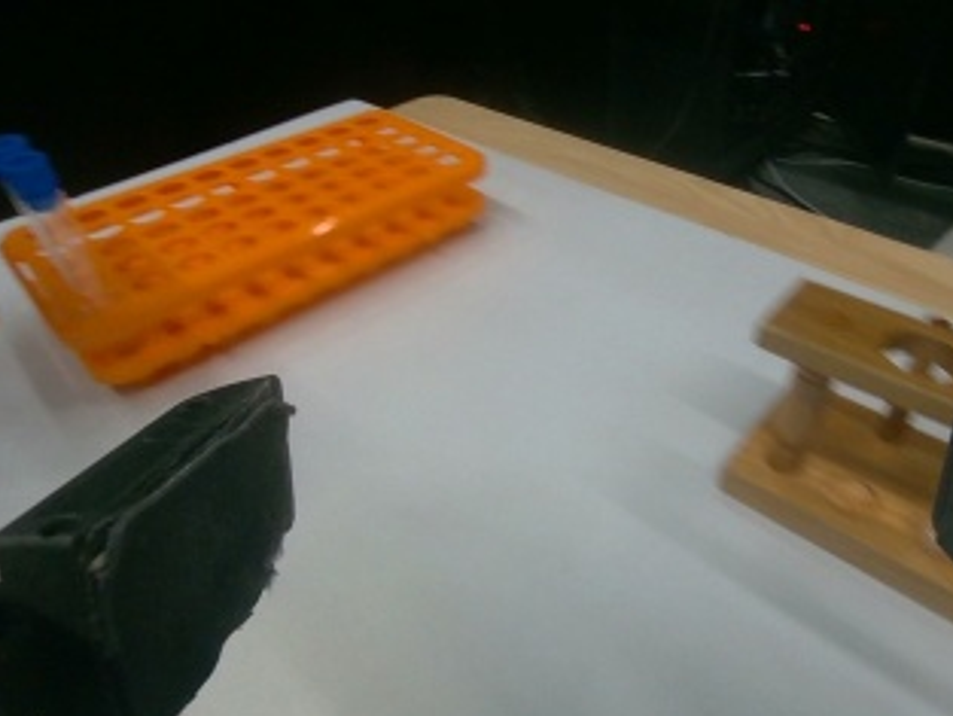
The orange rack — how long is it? 0.235 m
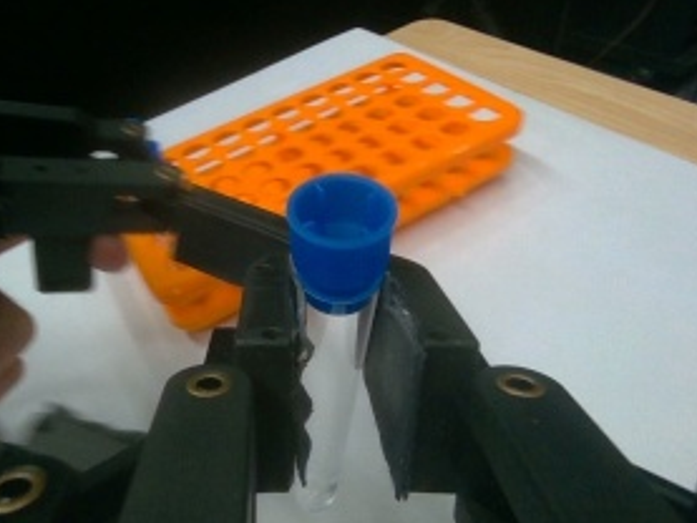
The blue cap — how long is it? 0.019 m
